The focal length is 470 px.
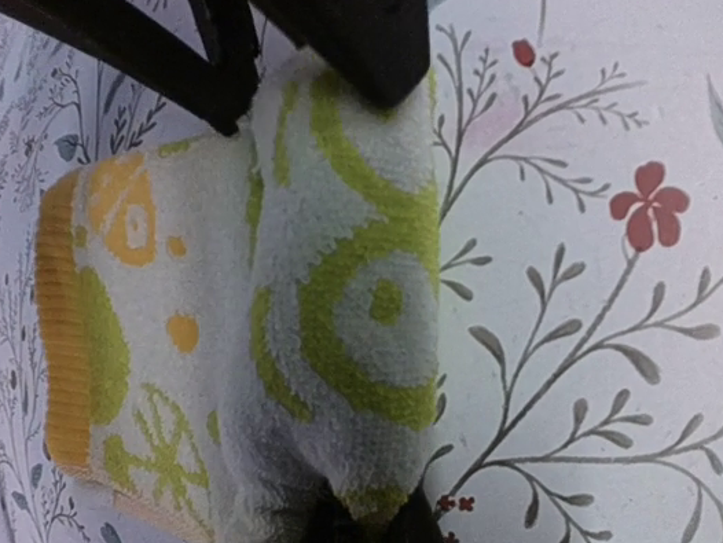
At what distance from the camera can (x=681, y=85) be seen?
0.272 feet

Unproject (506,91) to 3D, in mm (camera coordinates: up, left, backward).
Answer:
(43, -35, -103)

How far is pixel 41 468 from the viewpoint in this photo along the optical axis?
18.6cm

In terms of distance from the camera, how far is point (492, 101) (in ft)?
0.341

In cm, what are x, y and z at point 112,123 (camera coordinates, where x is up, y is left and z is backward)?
(6.4, 11.0, -17.9)

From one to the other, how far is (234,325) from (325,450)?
3.9 centimetres

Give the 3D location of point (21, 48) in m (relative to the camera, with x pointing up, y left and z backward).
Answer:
(0.175, 0.273, -0.277)

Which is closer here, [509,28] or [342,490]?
[342,490]

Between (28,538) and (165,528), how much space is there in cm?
16.4

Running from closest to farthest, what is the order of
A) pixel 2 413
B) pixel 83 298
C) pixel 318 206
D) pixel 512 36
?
pixel 318 206, pixel 512 36, pixel 83 298, pixel 2 413

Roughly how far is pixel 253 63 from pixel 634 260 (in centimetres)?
10.0

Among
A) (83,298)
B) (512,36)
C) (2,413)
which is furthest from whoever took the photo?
(2,413)

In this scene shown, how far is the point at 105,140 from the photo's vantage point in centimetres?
18.0

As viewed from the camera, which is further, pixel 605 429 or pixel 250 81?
pixel 250 81

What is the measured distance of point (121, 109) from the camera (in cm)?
17.8

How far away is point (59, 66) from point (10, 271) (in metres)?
0.125

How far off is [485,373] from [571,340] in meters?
0.020

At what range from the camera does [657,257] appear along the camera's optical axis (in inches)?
3.30

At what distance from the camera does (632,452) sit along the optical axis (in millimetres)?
81

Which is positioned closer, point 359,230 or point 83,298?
point 359,230

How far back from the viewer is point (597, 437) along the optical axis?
85 millimetres

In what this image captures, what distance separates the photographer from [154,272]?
11.8cm

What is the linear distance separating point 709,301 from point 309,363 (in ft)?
0.263
